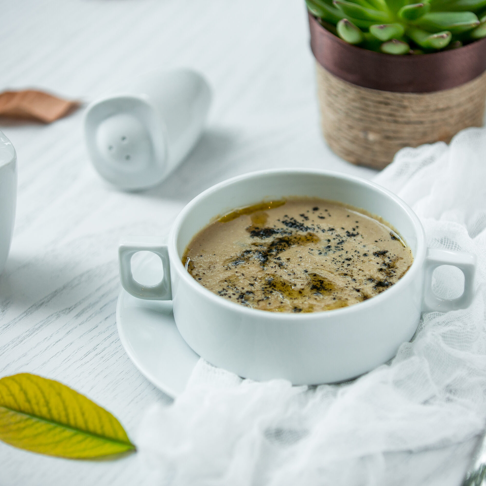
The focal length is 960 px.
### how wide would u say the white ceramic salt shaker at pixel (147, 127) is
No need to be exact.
Side to side, the width of the white ceramic salt shaker at pixel (147, 127) is about 5 cm.

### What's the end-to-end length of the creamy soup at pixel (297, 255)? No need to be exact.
Based on the photo, the length of the creamy soup at pixel (297, 255) is estimated at 10 cm.

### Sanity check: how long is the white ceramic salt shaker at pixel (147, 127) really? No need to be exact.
In the real world, the longest dimension of the white ceramic salt shaker at pixel (147, 127) is about 8 cm.

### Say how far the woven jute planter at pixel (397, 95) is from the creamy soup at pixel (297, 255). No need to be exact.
The segment joining the woven jute planter at pixel (397, 95) and the creamy soup at pixel (297, 255) has a length of 12 cm.

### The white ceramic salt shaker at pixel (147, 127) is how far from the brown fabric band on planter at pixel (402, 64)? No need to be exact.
The direct distance between the brown fabric band on planter at pixel (402, 64) and the white ceramic salt shaker at pixel (147, 127) works out to 14 cm.

